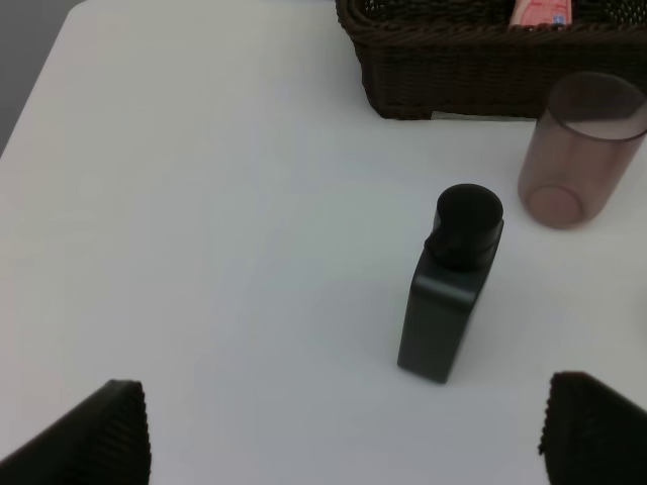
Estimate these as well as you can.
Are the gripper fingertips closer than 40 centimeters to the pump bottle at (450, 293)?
yes
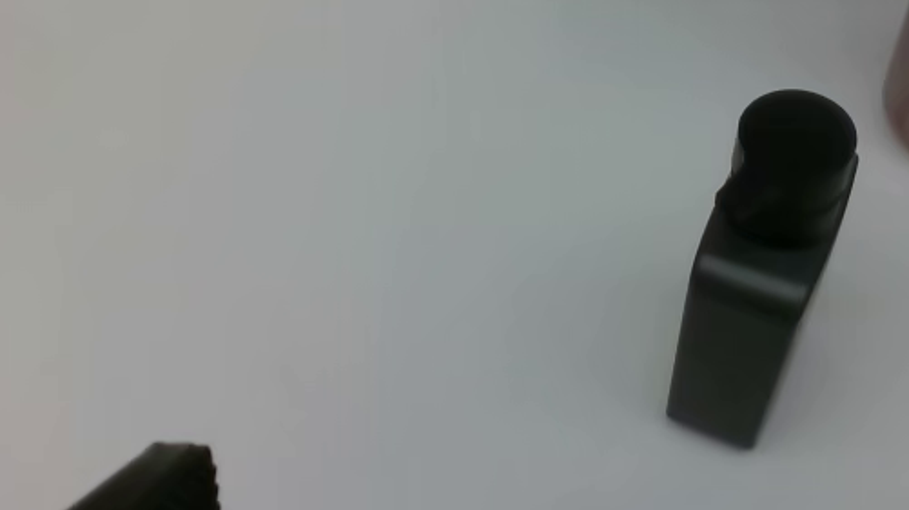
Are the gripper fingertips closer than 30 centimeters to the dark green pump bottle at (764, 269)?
yes
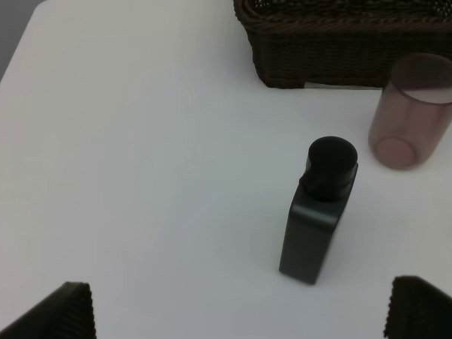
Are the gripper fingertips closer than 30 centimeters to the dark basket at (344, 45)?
no
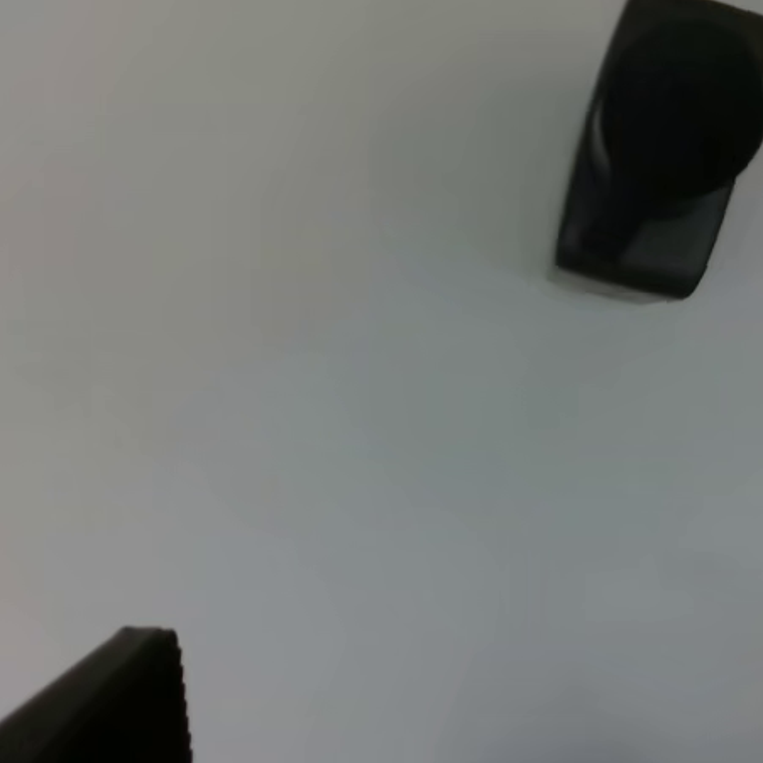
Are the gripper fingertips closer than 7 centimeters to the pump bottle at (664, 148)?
no
